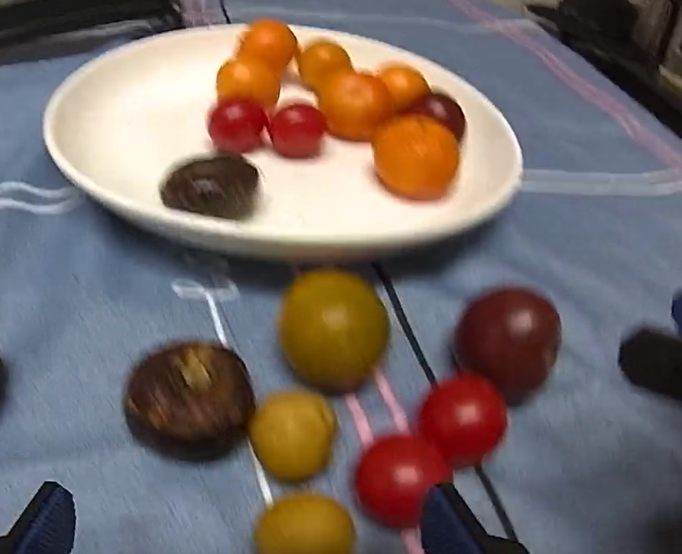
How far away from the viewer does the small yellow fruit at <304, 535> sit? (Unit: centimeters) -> 12.1
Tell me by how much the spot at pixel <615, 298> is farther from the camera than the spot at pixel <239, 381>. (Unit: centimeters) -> 8.8
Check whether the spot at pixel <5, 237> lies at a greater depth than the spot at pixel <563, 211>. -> No.
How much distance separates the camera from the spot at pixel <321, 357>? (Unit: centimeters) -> 16.2
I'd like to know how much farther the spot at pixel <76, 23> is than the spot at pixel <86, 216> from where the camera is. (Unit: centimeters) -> 13.9
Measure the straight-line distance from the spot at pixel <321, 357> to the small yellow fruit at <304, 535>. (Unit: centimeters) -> 5.8
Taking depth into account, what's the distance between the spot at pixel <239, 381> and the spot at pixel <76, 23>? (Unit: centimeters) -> 37.0
